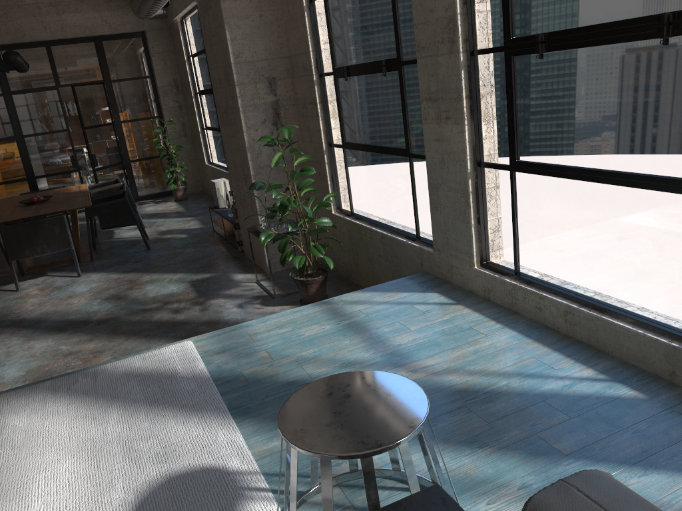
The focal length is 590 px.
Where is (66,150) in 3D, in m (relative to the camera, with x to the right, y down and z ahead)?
(-5.11, -1.97, 11.02)

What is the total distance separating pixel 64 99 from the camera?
16375mm

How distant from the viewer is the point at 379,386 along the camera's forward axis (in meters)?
1.83

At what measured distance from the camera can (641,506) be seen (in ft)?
3.15

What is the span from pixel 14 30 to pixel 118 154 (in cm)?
262

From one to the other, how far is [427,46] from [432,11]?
0.20m

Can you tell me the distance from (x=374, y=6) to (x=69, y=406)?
321cm

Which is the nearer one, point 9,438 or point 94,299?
point 9,438

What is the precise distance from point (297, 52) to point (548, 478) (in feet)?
14.8

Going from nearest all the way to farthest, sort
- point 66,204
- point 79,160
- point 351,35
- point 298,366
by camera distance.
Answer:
point 298,366 → point 351,35 → point 66,204 → point 79,160

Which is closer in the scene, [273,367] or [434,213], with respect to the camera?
[273,367]

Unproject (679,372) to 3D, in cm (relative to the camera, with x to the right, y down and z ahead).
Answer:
(141, 49, 246)

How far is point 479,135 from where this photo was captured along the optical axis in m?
3.42

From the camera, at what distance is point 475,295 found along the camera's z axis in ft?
12.1

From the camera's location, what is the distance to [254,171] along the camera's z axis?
5.85m

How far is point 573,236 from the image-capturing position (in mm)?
2929

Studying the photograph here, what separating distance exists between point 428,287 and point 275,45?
308 centimetres

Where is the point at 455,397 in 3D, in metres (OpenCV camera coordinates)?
(0.51, 0.63, 2.60)

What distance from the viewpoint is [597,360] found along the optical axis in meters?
2.75

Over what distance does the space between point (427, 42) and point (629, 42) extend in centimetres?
140

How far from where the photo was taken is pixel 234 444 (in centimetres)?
246

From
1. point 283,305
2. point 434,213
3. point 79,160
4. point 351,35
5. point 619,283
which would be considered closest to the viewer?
point 619,283
